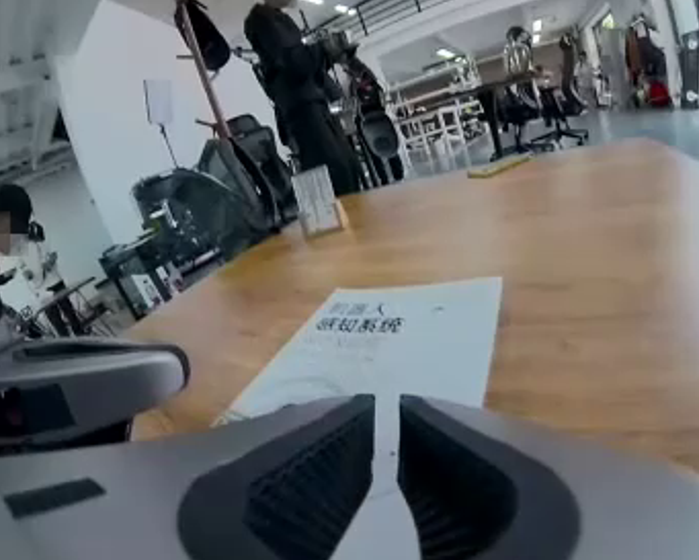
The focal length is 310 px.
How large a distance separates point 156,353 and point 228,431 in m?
0.084

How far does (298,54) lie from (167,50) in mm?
3102

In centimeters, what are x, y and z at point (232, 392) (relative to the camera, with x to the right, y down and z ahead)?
(-10.6, 10.3, 27.2)

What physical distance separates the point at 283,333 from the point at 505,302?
0.229 metres

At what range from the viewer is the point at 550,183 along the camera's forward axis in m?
0.464

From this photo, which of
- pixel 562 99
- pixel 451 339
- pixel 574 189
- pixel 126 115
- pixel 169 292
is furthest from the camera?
pixel 126 115

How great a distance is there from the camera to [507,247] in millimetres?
328

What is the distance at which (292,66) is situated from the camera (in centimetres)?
127.4

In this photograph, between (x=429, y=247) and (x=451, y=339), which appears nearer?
(x=451, y=339)

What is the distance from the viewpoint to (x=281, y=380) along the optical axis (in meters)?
0.260

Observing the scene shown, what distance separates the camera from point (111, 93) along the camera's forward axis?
7.936ft

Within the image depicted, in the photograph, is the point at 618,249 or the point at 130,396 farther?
the point at 618,249

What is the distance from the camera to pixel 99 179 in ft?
8.009

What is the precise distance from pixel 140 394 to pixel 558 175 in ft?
2.165

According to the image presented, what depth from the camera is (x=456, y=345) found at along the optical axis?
0.723ft

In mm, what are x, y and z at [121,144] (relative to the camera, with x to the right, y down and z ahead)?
(-2323, -1289, 2593)

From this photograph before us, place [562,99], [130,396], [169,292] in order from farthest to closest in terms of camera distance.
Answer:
[562,99], [169,292], [130,396]

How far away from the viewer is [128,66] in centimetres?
253.5

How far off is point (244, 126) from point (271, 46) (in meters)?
1.181

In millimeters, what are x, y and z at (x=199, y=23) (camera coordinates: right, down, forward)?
(-576, -915, 864)

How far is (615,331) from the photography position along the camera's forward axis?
0.166 m

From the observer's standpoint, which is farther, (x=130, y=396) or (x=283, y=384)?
(x=283, y=384)

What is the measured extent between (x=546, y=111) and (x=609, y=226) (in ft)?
9.673
